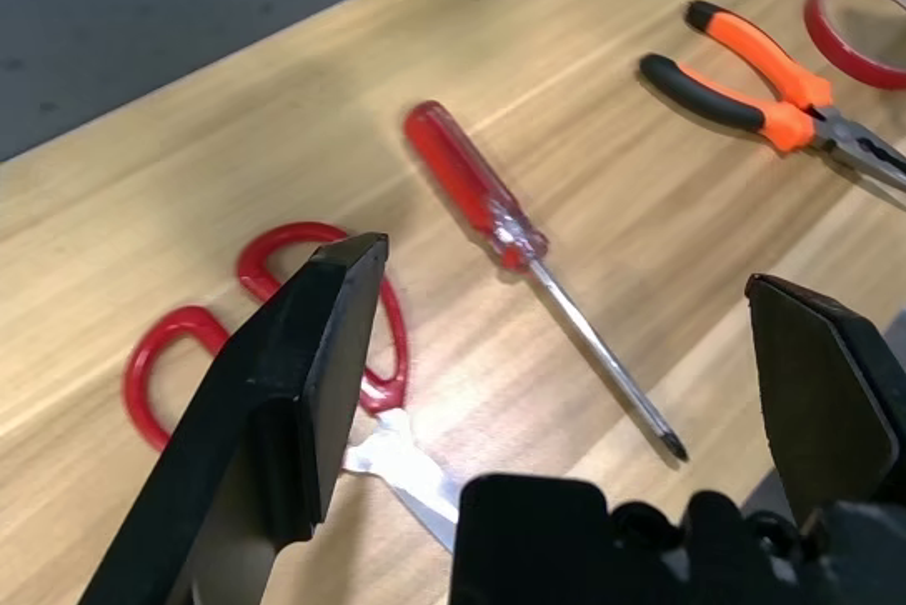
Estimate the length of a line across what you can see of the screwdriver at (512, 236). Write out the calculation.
Real size ~ 18.3 cm
Edges: (413, 109), (686, 460)
Size in the image = sqrt((686 - 413)**2 + (460 - 109)**2) = 445 px
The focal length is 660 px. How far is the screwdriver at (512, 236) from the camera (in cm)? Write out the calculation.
Depth = focal length * real size / size in the image = 660 * 18.3 / 445 = 27.1 cm
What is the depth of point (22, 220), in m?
0.27
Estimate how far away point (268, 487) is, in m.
0.08
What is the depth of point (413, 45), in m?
0.33
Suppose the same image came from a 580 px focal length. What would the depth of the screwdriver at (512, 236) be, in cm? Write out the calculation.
Depth = focal length * real size / size in the image = 580 * 18.3 / 445 = 23.9 cm
